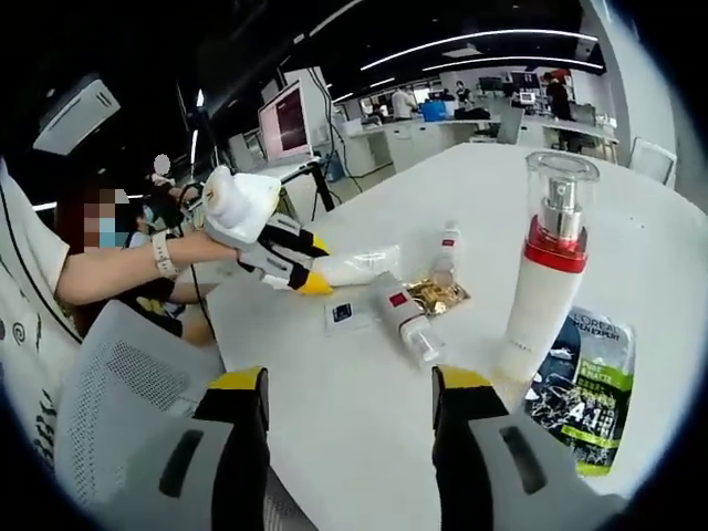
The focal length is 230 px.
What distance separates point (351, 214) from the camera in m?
0.528

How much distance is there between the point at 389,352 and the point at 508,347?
11.2 centimetres

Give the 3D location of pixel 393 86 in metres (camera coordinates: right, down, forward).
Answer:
(1.015, -4.306, 4.344)

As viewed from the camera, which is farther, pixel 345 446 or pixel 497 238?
pixel 497 238

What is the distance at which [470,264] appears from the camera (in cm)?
27.1

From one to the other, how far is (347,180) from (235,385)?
404.0 cm

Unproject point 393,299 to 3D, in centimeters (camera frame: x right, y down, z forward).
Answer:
(4.2, 3.3, 22.8)

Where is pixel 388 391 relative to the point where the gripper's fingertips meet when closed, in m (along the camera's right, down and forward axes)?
(0.021, 0.053, 0.051)

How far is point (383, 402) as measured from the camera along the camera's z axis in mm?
171

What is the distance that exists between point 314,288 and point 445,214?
0.274m

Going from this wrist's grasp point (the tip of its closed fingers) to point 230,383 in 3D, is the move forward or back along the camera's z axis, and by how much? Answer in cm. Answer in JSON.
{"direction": "back", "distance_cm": 4.1}

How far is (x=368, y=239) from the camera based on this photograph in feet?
1.328

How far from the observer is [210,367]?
0.250 meters

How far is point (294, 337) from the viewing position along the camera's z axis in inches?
10.46

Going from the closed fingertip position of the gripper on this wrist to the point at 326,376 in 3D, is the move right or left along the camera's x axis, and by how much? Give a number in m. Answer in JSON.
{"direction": "left", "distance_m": 0.035}

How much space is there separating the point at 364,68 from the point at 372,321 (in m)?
5.952

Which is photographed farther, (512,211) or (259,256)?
(512,211)

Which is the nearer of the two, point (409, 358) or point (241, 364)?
point (409, 358)

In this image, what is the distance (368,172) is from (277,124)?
3.295 m

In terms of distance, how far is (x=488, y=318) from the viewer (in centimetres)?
20.1

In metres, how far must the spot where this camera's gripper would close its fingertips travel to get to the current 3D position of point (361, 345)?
0.105

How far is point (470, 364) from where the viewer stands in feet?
0.559

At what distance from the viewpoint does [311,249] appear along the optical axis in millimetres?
320

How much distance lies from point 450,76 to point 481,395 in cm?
637.5

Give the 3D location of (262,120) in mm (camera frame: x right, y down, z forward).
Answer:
(-323, -534, 690)

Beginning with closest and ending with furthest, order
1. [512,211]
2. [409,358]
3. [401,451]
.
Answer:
[401,451] < [409,358] < [512,211]

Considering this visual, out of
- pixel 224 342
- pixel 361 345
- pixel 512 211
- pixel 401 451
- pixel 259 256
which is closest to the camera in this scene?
pixel 401 451
